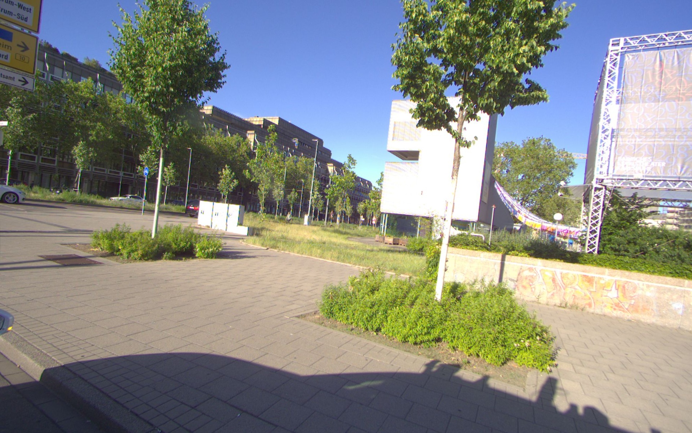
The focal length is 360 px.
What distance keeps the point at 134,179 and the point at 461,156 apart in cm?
7540

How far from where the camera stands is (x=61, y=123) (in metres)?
47.2

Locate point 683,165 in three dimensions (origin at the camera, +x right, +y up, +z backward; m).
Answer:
(11.14, 1.93, -11.81)

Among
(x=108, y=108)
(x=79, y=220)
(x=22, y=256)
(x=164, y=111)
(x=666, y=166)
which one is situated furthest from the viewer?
(x=108, y=108)

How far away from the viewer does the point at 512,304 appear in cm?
439

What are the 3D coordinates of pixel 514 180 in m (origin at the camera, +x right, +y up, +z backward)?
(32.37, 8.46, -69.05)

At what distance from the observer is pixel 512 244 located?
14.9 meters

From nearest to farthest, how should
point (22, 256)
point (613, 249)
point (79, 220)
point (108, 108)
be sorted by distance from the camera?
point (22, 256) < point (613, 249) < point (79, 220) < point (108, 108)

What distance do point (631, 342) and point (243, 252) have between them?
29.8 feet

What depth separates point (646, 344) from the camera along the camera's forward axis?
5.45 meters

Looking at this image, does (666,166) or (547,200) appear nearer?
(666,166)

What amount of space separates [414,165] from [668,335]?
2920cm

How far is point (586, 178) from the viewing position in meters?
16.2

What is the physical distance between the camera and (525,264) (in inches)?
319

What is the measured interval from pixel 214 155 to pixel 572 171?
232ft

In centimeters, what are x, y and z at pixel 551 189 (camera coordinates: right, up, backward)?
(3681, 635, -6403)

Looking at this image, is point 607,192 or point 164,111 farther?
point 607,192

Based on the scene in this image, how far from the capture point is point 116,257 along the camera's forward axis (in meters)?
7.66

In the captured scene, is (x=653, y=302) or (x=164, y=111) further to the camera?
(x=164, y=111)

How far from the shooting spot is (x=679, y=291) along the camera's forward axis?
6775 mm

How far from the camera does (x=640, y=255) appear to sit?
41.3 feet

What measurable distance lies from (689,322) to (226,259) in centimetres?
978

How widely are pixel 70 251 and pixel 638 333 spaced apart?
36.7 ft
